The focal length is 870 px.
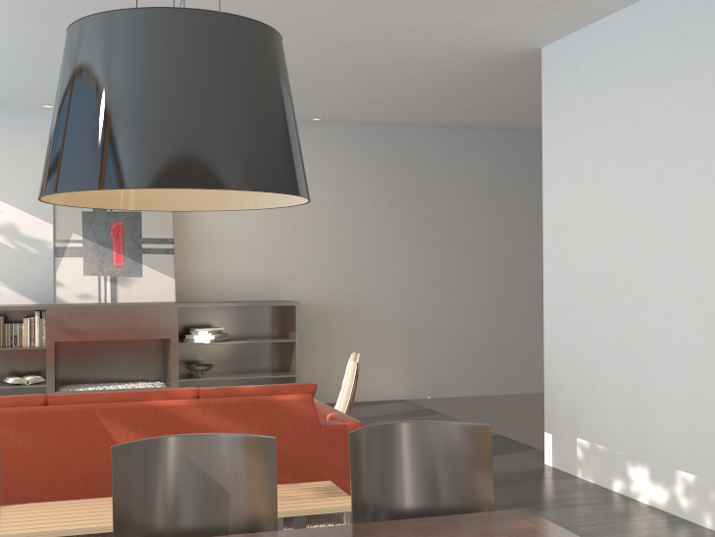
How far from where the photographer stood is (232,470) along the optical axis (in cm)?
259

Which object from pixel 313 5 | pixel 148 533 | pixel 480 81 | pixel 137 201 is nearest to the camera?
pixel 137 201

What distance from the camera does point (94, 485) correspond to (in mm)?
4353

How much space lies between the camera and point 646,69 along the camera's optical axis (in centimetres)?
549

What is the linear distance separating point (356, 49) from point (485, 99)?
2.36 meters

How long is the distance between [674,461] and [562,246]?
1778 millimetres

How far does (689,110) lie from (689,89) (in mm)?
118

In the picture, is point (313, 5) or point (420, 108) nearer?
point (313, 5)

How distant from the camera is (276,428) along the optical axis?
461 cm

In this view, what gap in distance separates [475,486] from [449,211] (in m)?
7.60

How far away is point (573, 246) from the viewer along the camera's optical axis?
6271 millimetres

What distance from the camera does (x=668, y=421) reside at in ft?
17.4

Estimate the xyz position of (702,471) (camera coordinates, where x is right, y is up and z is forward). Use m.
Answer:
(1.96, -1.15, 5.03)

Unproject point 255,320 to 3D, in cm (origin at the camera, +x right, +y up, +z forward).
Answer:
(-110, -56, 932)

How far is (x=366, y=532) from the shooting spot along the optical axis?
247 cm

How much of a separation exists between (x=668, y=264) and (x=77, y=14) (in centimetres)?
403

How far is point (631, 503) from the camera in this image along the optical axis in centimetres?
552

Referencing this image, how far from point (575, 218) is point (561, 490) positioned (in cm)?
188

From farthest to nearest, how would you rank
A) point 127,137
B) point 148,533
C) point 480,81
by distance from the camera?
point 480,81 > point 148,533 > point 127,137

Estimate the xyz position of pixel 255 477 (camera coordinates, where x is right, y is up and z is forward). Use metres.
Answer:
(-0.30, -0.62, 2.57)

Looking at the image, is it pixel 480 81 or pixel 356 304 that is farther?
pixel 356 304

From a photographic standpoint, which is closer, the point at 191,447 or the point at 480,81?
the point at 191,447

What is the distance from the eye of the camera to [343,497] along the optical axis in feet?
13.9
